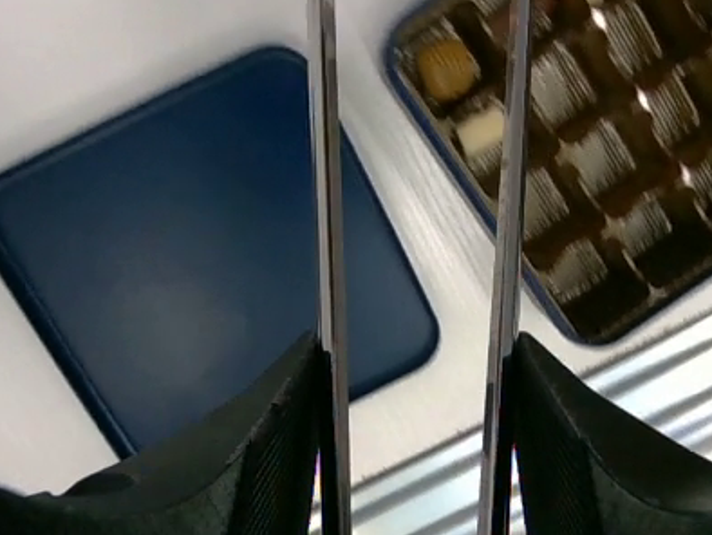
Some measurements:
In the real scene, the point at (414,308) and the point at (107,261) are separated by 16.0 centimeters, point to point.
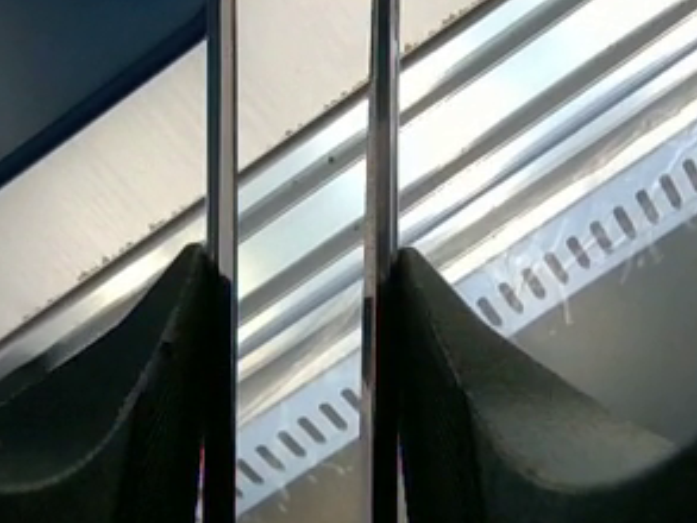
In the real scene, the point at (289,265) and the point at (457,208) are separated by 6.8 centimeters, point to point.
